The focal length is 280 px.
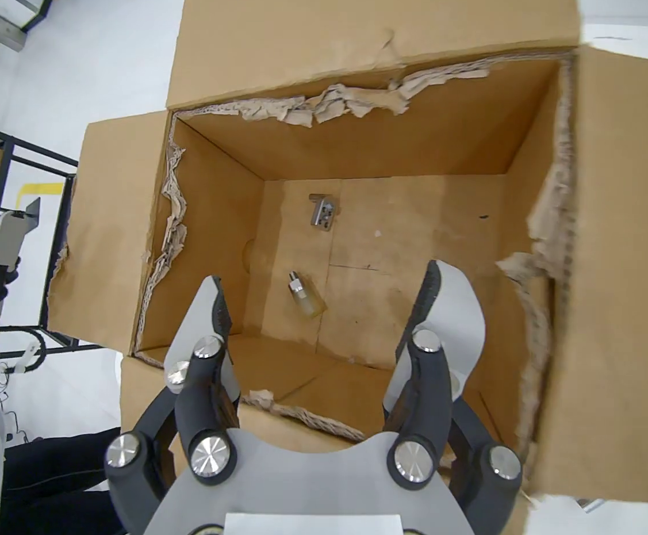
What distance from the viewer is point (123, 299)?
0.795 ft

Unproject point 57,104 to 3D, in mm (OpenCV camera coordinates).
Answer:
(-2190, -1336, 2082)

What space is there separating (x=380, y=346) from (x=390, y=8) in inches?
11.32

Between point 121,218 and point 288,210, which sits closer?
point 121,218

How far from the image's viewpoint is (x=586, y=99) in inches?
5.03

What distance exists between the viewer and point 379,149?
25.7cm

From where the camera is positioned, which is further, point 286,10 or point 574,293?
point 286,10

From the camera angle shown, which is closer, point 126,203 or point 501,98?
point 501,98

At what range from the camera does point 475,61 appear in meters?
0.152

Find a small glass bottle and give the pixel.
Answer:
[305, 296]

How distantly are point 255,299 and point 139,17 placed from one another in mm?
2550

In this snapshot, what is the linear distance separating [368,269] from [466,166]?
14.5cm

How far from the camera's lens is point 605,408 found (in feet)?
0.387

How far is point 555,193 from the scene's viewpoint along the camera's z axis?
0.138 m

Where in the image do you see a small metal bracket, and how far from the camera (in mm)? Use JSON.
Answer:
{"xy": [321, 211], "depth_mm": 320}

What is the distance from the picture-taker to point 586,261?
0.407ft

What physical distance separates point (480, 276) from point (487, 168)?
0.350 feet

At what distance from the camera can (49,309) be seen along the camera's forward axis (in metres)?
0.271

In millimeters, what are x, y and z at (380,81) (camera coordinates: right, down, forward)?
(36, -124, 179)
